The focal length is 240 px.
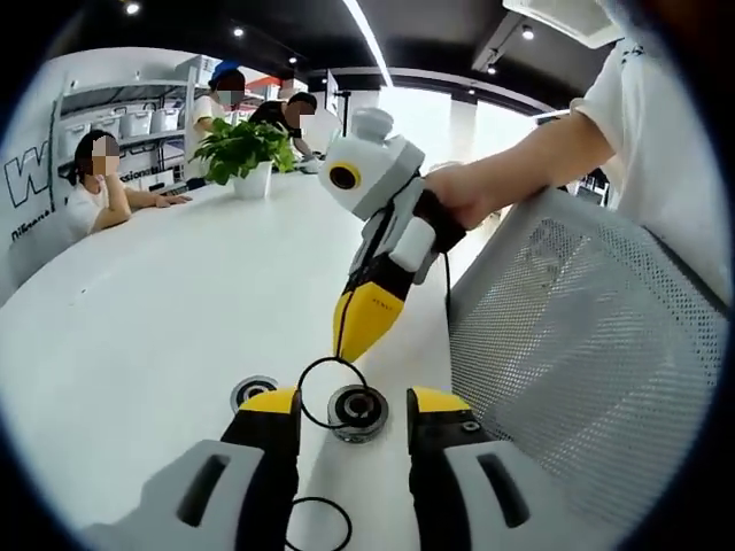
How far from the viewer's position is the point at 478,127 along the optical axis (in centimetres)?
436.2

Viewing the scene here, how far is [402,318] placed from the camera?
0.262 meters

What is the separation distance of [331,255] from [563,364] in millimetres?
342

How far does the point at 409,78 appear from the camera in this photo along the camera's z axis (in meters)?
3.936

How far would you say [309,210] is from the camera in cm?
61.4

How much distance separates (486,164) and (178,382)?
13.82 inches

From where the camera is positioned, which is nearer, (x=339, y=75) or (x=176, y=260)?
(x=176, y=260)

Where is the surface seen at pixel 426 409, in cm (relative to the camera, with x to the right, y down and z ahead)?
(2.6, 5.4, 8.8)

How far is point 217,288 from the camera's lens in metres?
0.277

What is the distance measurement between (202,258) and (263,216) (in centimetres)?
24.7

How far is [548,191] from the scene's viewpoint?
0.648ft

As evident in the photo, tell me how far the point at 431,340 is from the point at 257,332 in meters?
0.174

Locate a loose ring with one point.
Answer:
[316,522]

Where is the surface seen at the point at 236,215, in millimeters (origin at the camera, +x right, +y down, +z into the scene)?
(-336, -170, 566)

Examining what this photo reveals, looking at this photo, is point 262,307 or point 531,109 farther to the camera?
point 531,109

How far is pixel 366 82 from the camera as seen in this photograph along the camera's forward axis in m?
4.255

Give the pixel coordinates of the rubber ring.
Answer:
(304, 389)

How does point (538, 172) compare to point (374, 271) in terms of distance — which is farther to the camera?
point (538, 172)

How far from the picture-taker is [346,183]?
0.611 ft
